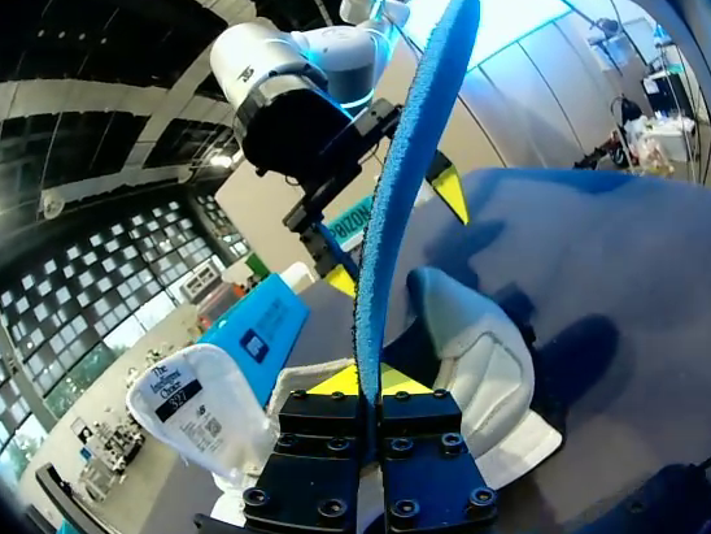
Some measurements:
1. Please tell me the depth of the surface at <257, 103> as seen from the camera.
14.6 centimeters
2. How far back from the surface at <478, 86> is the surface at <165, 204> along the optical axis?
643.6 centimeters
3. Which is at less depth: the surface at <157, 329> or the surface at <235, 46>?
the surface at <235, 46>
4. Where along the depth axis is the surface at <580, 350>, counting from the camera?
13.5 centimeters
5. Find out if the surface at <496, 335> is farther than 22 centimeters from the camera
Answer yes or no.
no
